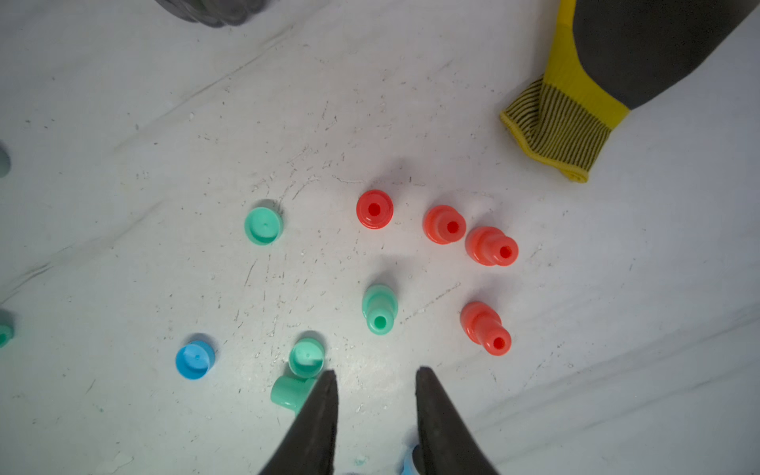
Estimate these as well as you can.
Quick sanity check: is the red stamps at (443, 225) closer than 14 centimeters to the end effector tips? yes
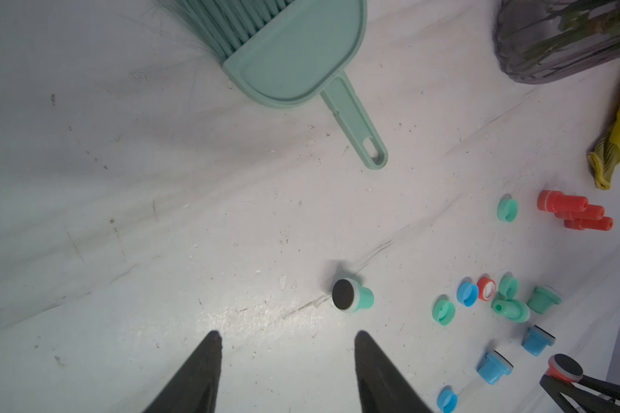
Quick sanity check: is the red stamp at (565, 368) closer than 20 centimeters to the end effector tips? no
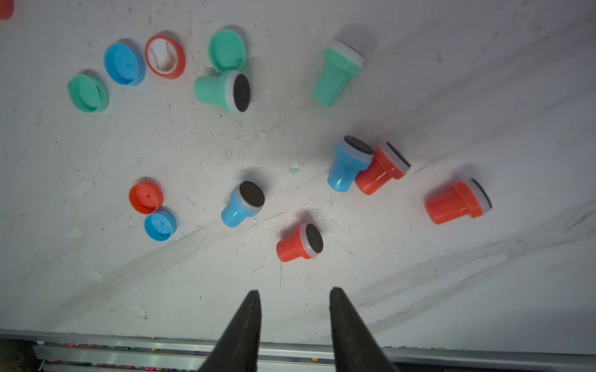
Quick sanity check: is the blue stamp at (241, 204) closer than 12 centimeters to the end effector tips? yes
